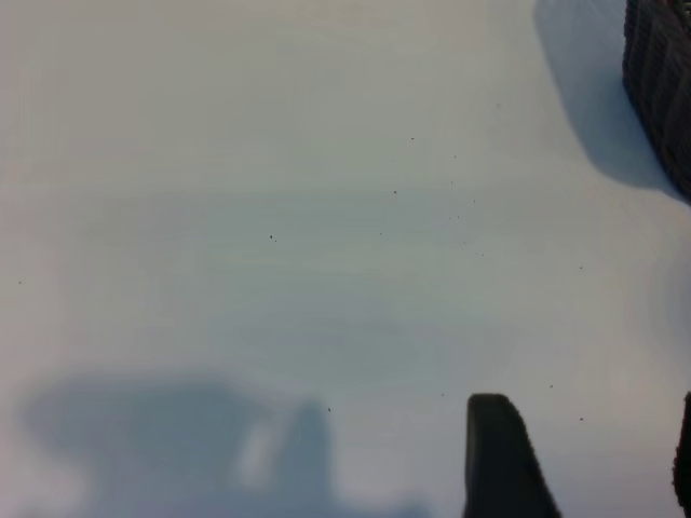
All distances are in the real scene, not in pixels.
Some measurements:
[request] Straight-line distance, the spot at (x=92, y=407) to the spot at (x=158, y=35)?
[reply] 284 millimetres
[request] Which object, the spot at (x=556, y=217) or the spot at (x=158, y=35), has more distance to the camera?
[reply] the spot at (x=158, y=35)
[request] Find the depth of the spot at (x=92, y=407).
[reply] 303 millimetres
